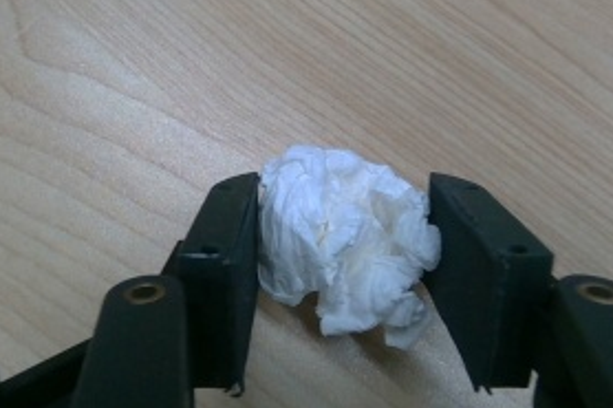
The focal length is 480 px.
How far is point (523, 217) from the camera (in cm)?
12.3
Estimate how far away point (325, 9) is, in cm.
14.2
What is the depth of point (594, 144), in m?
0.13
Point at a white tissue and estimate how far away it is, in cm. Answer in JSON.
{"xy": [351, 241], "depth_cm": 8.4}
